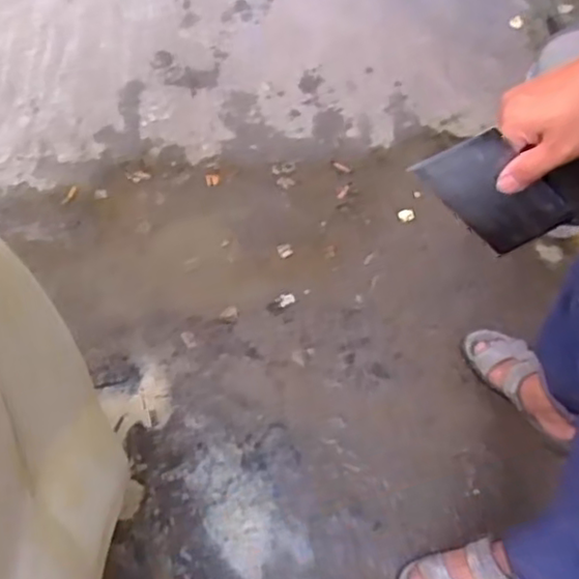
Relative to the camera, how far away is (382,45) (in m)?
1.759

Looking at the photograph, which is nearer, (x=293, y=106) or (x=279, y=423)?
(x=279, y=423)

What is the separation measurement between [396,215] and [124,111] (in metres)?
0.742

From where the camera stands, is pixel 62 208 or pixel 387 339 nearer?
pixel 387 339

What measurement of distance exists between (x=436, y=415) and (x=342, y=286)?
0.325m

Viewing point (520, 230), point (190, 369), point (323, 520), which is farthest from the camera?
point (190, 369)

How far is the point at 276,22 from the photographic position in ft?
5.826

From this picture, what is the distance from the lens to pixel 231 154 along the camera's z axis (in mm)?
1648

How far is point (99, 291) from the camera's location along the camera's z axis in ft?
4.771

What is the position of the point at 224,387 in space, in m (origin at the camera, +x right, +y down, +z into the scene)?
(-0.130, 0.191, 1.349)

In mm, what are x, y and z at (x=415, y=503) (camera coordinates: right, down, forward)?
(215, 367, 1226)

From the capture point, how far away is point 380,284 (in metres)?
1.465

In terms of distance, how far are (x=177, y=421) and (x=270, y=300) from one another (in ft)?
1.036

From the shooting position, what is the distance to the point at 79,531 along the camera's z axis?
56.0 centimetres

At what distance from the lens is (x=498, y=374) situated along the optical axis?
130.5 cm

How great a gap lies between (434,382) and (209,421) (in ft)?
1.440

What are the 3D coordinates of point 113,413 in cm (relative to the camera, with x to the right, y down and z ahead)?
(-34.0, 23.8, 131.0)

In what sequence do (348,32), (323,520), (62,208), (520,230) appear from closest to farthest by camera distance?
1. (520,230)
2. (323,520)
3. (62,208)
4. (348,32)

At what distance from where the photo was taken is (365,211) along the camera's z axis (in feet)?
5.115

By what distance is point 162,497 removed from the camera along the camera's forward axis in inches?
48.93

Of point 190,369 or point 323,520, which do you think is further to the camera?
point 190,369

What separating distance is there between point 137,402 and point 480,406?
25.78 inches

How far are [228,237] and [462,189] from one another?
3.257 ft
